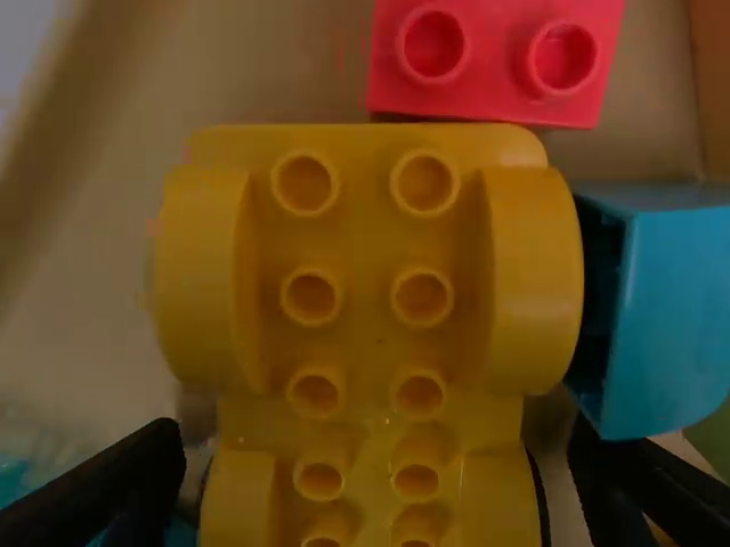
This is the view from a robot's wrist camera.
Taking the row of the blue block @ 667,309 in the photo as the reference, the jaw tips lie below it.
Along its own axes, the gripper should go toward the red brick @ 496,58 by 16mm right and 73mm up.
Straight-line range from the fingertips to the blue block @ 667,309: 61mm.
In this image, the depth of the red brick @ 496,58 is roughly 59mm.
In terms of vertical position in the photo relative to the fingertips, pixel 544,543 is further down.
